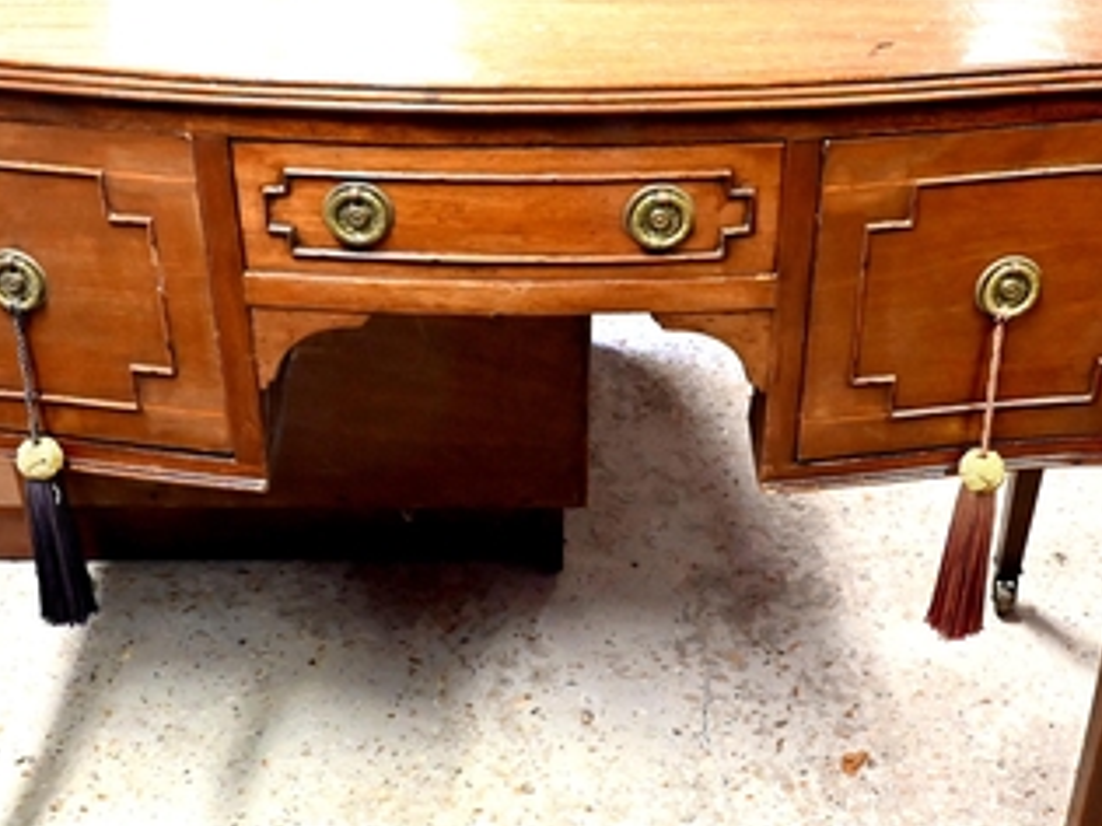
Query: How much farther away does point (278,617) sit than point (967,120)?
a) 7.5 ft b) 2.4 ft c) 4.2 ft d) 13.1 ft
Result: b)
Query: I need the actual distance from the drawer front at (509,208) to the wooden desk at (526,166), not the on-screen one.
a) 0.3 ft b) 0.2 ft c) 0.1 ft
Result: c)
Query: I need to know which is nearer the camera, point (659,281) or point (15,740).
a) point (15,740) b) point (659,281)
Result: b)
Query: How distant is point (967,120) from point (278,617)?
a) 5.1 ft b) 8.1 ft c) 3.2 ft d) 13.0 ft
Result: c)
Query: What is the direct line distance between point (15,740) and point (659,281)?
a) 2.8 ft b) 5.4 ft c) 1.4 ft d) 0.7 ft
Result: a)
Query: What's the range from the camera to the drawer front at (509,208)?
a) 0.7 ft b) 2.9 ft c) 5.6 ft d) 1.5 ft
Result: c)
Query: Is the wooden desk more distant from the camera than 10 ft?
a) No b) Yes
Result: a)
